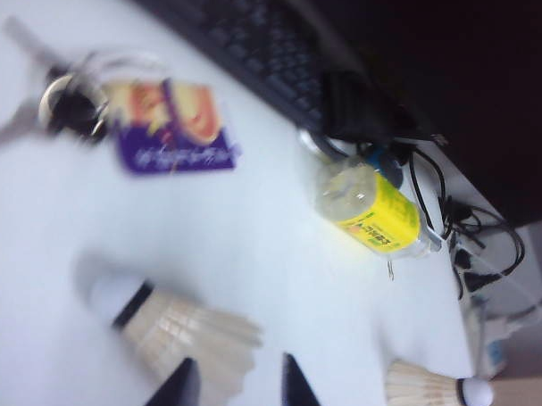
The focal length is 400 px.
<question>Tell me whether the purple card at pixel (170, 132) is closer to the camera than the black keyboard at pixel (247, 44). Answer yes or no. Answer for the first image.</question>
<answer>Yes</answer>
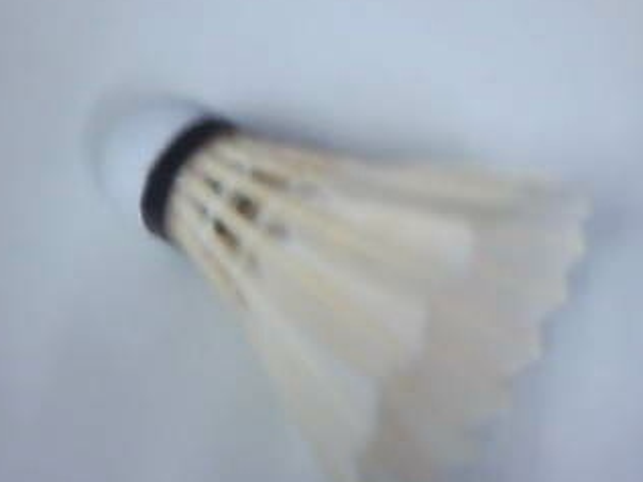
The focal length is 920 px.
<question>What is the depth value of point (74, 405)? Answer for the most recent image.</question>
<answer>Roughly 170 millimetres</answer>
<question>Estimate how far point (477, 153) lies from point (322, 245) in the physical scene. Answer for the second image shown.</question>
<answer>Roughly 70 millimetres</answer>
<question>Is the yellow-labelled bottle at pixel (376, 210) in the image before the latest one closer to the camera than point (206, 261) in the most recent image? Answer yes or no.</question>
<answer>No</answer>
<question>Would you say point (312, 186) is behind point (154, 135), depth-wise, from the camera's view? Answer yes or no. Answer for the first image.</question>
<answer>Yes</answer>
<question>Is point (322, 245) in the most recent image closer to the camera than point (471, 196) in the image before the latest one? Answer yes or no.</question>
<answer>Yes</answer>
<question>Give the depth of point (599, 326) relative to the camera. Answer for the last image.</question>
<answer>Roughly 180 millimetres</answer>
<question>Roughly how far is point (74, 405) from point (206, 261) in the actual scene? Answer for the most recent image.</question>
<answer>Roughly 37 millimetres</answer>
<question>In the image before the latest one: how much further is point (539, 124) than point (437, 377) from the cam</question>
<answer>Roughly 62 millimetres</answer>
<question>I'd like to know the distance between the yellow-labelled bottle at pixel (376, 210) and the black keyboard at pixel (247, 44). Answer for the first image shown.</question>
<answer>Roughly 185 millimetres</answer>
